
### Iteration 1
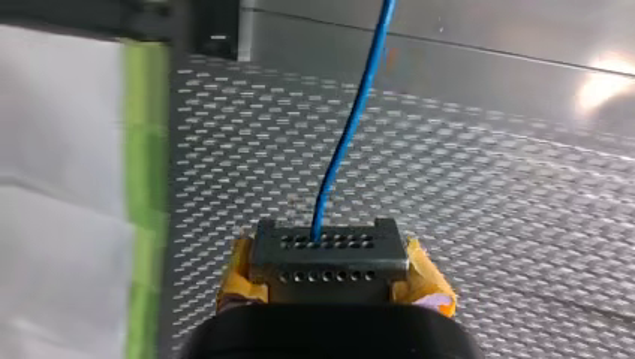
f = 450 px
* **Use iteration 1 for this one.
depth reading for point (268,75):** 0.456 metres

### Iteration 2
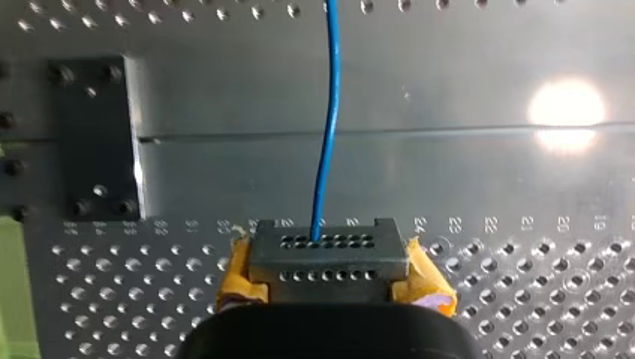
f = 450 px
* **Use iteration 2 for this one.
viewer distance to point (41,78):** 0.272 metres

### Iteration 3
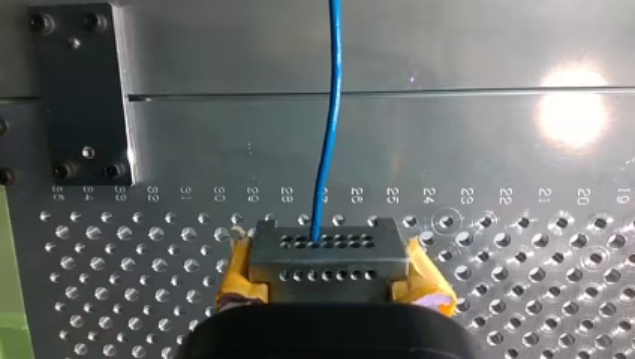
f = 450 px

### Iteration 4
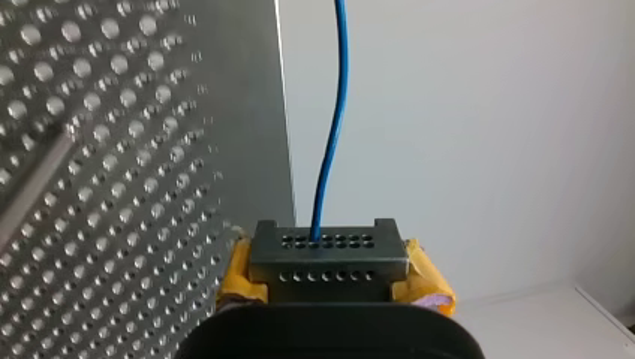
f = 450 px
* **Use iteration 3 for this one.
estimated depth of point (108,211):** 0.273 metres
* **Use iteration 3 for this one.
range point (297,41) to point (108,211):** 0.151 metres
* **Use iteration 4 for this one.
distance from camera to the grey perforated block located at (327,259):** 0.118 metres
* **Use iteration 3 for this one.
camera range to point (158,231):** 0.272 metres
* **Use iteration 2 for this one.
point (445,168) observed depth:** 0.259 metres
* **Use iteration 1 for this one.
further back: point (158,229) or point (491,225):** Point (158,229)
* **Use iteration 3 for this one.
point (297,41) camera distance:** 0.238 metres
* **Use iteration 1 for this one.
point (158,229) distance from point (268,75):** 0.236 metres
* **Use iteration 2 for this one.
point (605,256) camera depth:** 0.260 metres
